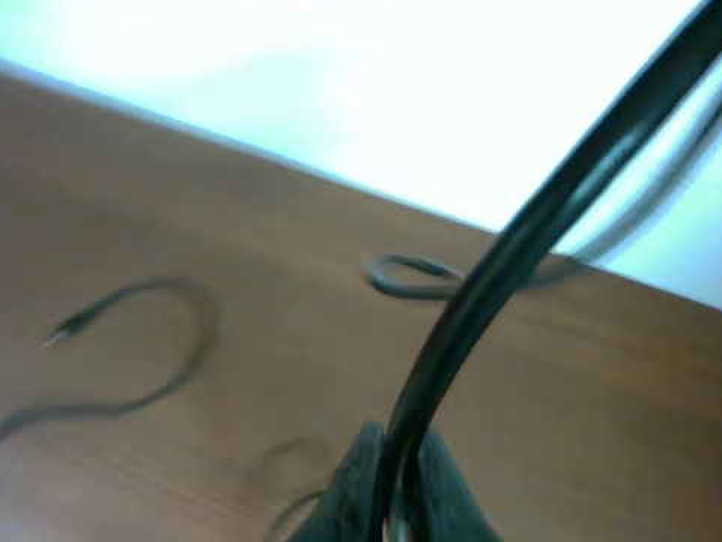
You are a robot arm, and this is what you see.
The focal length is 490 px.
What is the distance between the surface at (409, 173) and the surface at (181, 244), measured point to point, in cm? Straight line: 29.3 cm.
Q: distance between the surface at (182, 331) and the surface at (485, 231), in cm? roughly 38.9 cm
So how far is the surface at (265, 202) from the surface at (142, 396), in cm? 27.1 cm or so.
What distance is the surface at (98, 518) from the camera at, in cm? 46.9 cm.
